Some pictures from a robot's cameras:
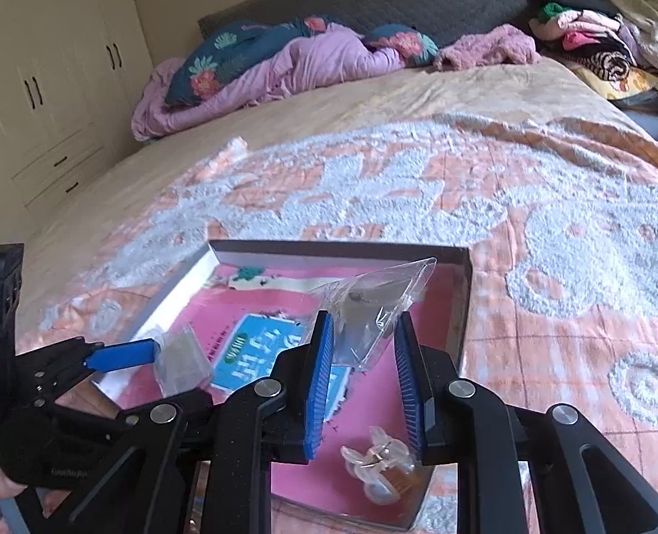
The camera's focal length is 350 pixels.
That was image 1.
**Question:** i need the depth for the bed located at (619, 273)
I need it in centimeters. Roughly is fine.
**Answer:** 23

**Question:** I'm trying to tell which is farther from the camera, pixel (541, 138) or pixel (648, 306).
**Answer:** pixel (541, 138)

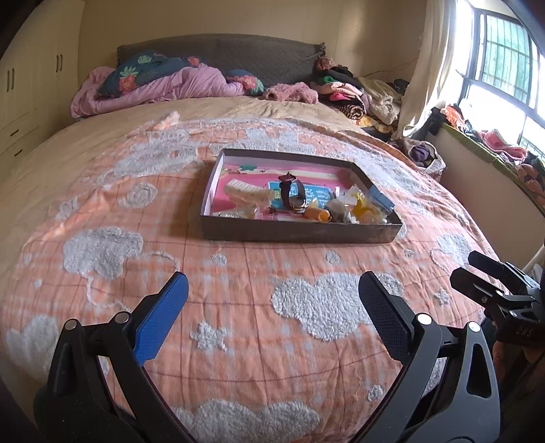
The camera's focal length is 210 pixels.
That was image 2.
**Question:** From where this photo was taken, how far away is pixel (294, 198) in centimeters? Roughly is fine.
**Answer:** 33

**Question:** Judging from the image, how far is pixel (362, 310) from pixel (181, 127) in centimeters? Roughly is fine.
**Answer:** 72

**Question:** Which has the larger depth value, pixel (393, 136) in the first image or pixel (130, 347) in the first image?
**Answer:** pixel (393, 136) in the first image

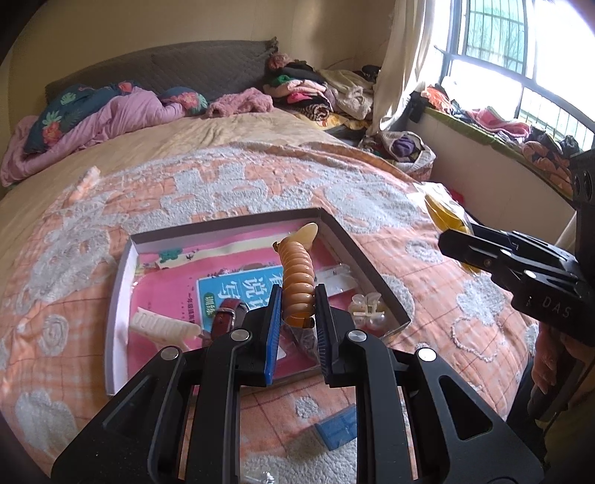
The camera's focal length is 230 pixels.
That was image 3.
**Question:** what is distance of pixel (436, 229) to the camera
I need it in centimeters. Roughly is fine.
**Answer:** 41

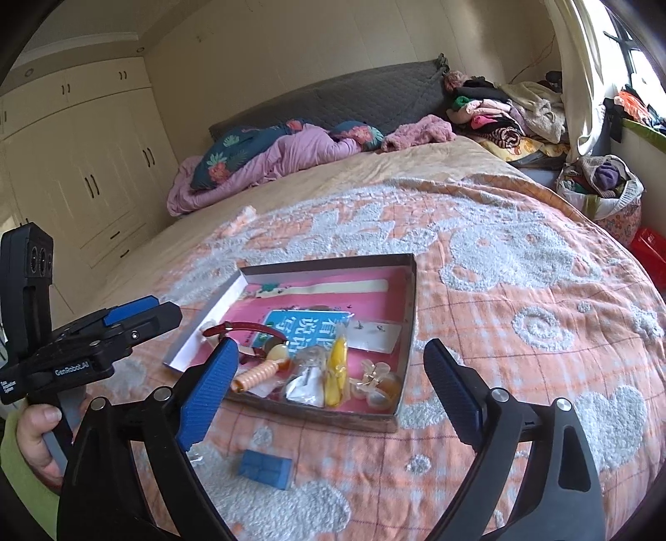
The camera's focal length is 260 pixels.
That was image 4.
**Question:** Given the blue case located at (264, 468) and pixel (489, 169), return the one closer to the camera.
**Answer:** blue case located at (264, 468)

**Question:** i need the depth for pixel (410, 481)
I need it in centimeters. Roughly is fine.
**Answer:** 14

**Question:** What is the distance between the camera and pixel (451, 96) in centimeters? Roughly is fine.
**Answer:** 137

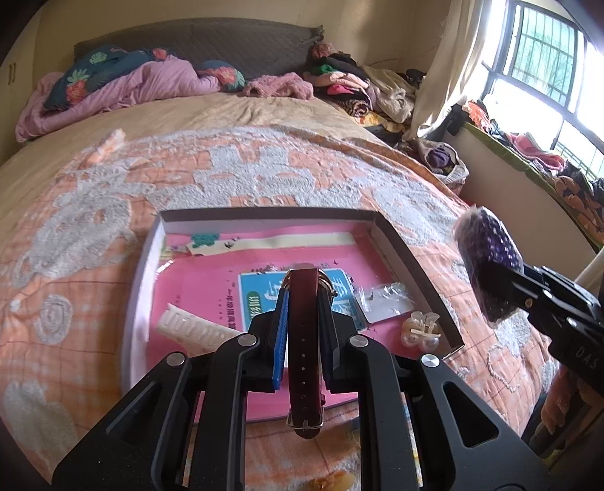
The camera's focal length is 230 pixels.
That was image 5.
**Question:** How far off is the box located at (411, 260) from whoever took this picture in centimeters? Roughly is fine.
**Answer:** 27

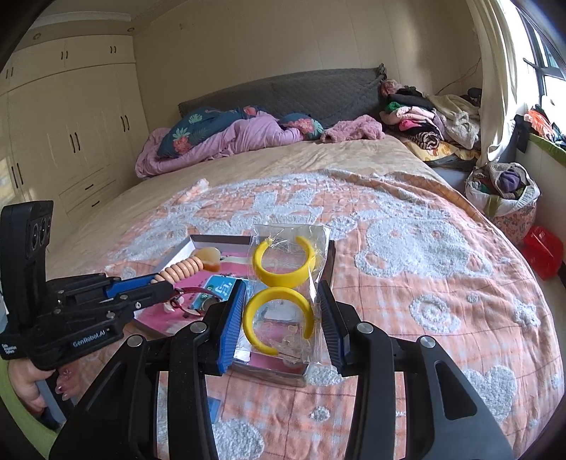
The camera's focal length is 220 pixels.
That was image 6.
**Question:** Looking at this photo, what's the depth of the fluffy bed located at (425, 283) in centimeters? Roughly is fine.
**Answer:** 27

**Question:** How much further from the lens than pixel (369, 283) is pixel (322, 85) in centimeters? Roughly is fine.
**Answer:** 131

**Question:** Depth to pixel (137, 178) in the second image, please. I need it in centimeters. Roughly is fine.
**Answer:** 33

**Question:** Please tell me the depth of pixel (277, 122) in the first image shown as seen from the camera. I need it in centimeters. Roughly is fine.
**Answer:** 100

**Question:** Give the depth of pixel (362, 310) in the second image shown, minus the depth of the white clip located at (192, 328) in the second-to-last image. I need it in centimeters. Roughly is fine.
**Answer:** 6

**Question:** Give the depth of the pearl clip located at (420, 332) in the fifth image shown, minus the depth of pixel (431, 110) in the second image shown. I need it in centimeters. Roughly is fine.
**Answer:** -115

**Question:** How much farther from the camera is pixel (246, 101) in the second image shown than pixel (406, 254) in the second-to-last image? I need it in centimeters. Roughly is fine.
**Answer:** 91

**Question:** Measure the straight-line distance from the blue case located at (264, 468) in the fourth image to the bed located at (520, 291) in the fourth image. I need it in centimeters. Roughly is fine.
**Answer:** 34

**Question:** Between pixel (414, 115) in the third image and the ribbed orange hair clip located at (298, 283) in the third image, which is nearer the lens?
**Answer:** ribbed orange hair clip located at (298, 283) in the third image

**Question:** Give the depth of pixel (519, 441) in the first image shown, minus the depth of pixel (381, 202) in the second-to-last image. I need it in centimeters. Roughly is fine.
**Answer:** -37

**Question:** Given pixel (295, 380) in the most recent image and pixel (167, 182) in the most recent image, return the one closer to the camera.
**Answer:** pixel (295, 380) in the most recent image

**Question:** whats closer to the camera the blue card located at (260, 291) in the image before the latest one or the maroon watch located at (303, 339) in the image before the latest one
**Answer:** maroon watch

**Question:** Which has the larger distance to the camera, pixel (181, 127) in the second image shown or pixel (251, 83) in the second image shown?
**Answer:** pixel (251, 83) in the second image shown

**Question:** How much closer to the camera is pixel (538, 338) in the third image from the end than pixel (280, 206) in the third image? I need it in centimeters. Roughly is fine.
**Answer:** 23

